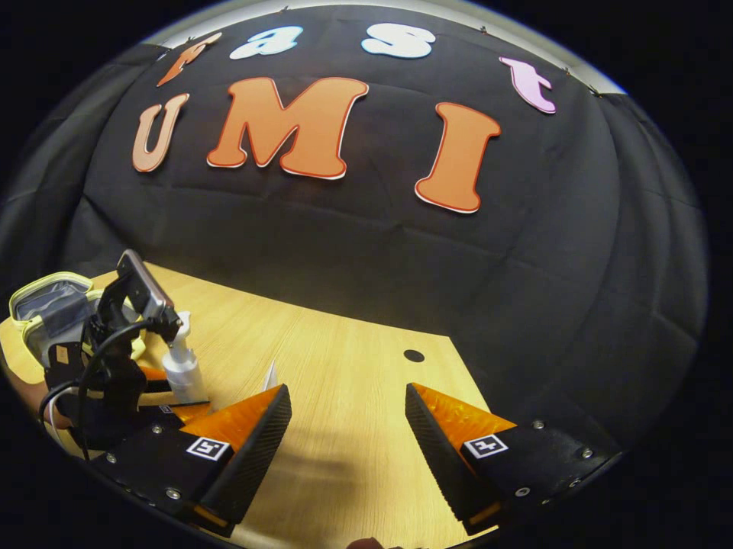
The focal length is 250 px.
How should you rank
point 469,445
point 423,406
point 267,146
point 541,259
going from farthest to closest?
point 541,259, point 267,146, point 423,406, point 469,445

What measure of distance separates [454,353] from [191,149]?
90.3 cm

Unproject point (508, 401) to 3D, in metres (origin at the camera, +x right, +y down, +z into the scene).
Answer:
(0.498, 0.479, 0.623)

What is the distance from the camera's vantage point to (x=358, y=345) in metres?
0.52

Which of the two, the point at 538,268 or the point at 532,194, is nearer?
the point at 532,194

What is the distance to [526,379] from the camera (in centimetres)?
60.4

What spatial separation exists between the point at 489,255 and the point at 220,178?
665mm

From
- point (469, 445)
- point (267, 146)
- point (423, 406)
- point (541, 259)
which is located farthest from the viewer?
point (541, 259)

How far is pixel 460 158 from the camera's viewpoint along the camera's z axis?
43.6 centimetres

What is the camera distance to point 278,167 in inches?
17.86

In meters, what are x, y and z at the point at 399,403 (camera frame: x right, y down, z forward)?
(0.063, 0.252, 0.366)

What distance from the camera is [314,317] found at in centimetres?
59.1

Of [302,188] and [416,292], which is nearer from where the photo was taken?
[302,188]

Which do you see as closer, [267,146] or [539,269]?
[267,146]

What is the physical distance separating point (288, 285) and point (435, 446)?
557 mm

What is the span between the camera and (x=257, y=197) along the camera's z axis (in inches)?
19.08

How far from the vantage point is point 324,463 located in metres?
0.22

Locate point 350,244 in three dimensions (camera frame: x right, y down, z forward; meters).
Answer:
(-0.034, -0.075, 0.532)

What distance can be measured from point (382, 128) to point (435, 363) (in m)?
0.59

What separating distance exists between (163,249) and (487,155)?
0.91m

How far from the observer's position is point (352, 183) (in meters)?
0.47

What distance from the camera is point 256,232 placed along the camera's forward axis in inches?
20.62

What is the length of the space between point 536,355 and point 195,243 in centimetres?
108.3
